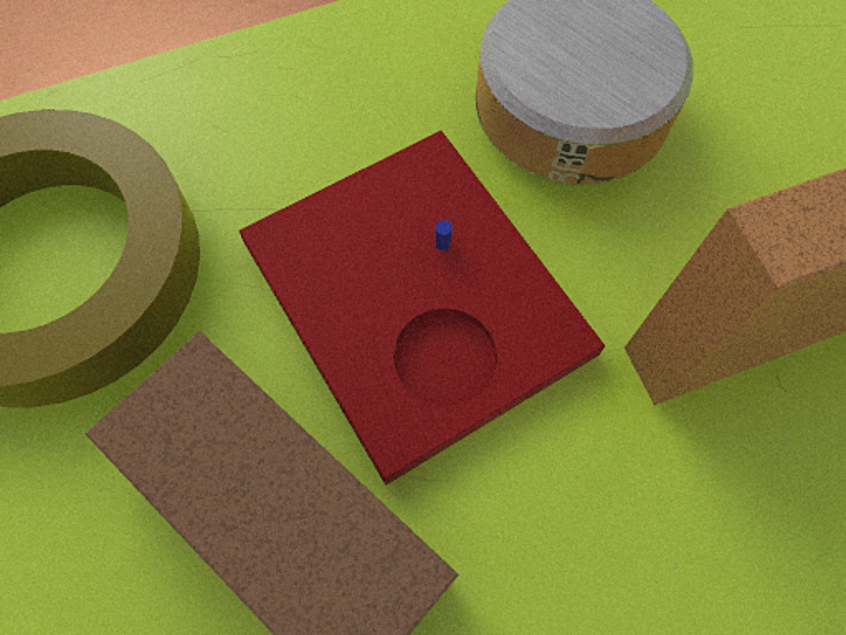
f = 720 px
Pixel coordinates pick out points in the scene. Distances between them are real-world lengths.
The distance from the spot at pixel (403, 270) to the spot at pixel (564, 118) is 8.3 cm.
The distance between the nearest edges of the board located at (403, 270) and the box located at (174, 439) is 0.8 cm.
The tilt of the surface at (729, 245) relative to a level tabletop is 90°.
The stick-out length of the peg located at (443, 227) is 1.2 cm.
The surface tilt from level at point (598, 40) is 0°.
